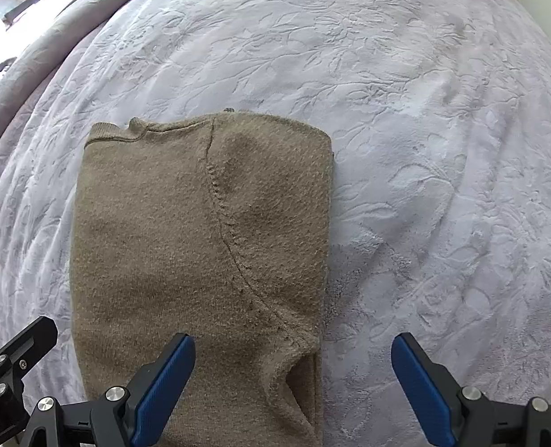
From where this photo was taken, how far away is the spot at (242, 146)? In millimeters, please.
approximately 192 millimeters
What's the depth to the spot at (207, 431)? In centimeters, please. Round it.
approximately 14 centimeters
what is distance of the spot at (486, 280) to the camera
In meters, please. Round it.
approximately 0.18 meters
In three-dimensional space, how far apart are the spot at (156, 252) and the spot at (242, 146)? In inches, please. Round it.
approximately 4 inches
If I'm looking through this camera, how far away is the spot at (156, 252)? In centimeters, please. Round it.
approximately 18 centimeters
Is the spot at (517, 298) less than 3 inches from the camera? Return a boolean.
false
